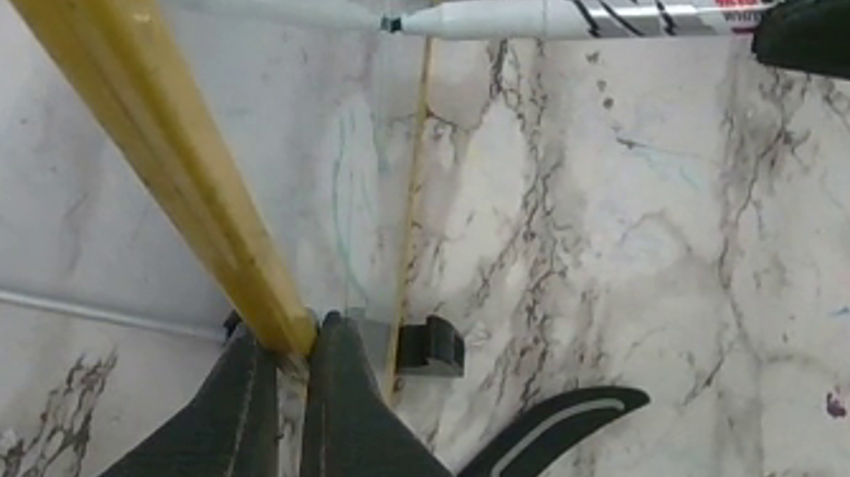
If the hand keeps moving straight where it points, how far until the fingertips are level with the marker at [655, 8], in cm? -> Only counting the approach direction, the marker at [655, 8] is forward of the fingertip plane by 7.6 centimeters.
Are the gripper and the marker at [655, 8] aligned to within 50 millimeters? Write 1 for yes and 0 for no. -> 0
